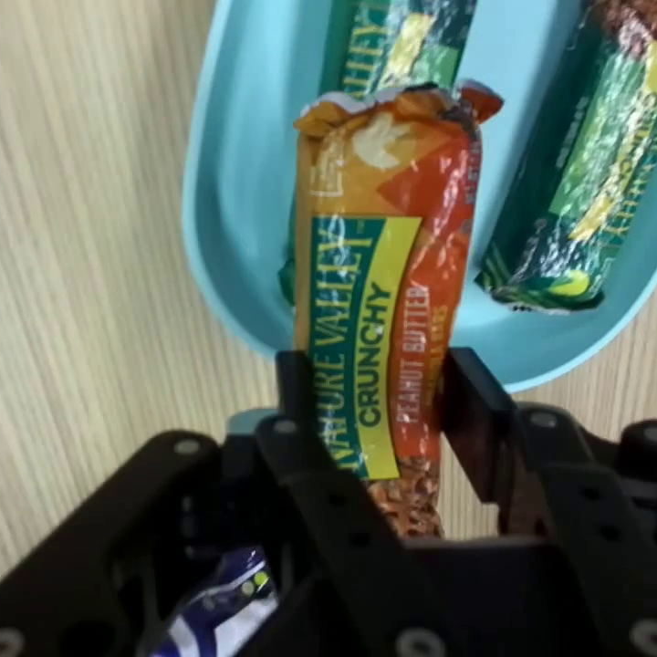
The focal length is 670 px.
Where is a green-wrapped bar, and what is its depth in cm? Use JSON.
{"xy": [632, 60], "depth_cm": 21.3}
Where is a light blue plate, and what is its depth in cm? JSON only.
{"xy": [267, 35], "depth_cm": 21.1}
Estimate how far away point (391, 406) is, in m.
0.156
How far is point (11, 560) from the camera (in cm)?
26.6
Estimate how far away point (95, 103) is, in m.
0.208
